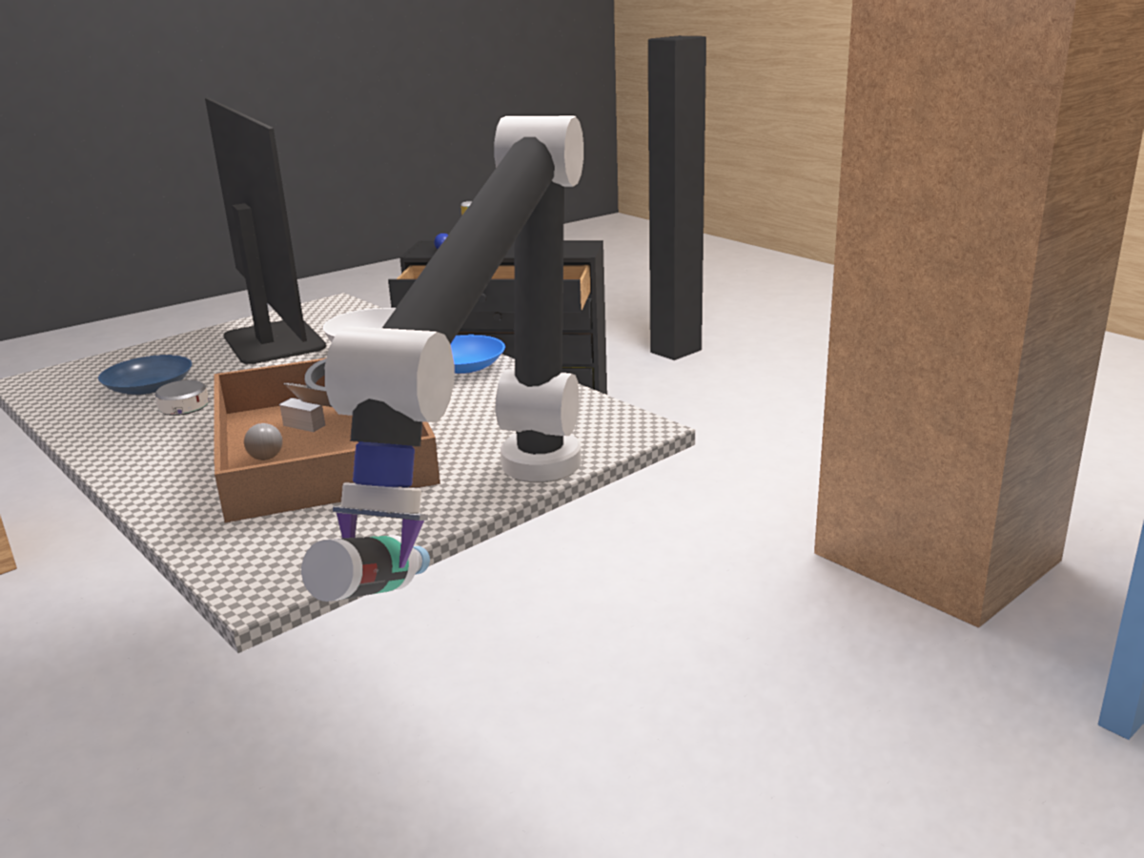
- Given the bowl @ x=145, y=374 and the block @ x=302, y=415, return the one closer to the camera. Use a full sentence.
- Measured from the camera, the closer of the bowl @ x=145, y=374 and the block @ x=302, y=415 is the block.
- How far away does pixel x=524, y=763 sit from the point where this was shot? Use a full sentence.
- Pixel x=524, y=763 lies at roughly 194 cm from the camera.
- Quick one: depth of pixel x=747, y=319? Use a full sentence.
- From the lens, pixel x=747, y=319 is about 428 cm away.
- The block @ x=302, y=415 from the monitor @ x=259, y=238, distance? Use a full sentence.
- Taking depth into account, the block @ x=302, y=415 and the monitor @ x=259, y=238 are 47 cm apart.
